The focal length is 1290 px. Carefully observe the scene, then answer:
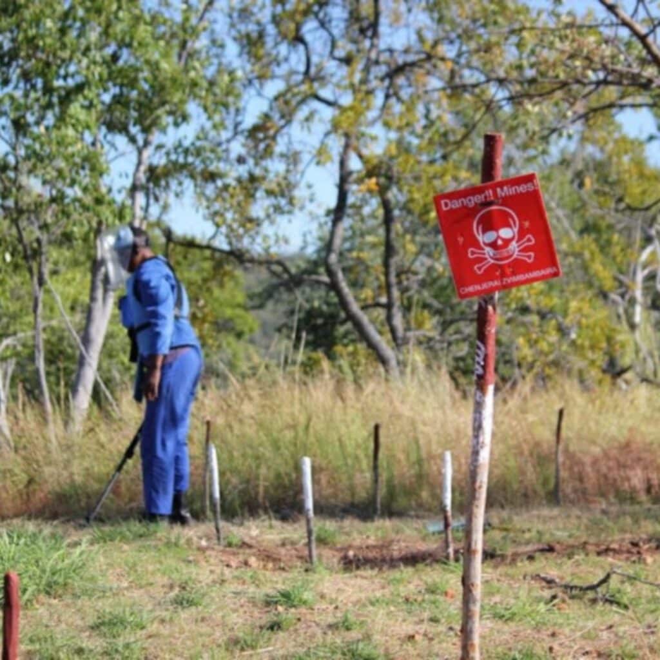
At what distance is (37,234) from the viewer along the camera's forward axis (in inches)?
434

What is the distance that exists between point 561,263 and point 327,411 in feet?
39.9

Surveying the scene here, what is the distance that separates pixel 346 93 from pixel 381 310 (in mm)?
6355

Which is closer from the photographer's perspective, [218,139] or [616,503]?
[616,503]

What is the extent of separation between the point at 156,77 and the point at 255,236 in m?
5.09

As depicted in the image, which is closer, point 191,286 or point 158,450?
point 158,450

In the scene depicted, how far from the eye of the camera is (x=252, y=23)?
16.2m

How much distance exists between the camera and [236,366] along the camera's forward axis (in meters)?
22.7

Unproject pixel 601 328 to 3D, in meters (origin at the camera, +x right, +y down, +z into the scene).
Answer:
(3.75, -0.02, 17.81)

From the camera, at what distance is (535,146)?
12.5 metres

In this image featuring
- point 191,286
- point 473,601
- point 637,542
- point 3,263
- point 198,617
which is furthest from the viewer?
point 191,286

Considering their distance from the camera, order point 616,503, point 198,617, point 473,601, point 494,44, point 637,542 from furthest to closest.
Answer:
point 494,44 → point 616,503 → point 637,542 → point 198,617 → point 473,601

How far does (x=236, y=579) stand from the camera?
657cm

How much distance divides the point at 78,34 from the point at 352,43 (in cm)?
616

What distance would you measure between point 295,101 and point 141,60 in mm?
4600

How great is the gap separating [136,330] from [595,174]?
15.3 m

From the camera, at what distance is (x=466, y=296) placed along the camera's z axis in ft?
15.1

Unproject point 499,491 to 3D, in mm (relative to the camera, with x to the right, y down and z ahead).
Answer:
(1271, 1213, 9688)

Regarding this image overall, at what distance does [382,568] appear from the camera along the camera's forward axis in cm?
696

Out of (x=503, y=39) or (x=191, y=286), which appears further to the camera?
(x=191, y=286)

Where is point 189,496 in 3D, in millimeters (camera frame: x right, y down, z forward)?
(-1016, 1202, 9305)

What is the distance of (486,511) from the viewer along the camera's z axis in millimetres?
9086

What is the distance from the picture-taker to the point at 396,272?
18.6m
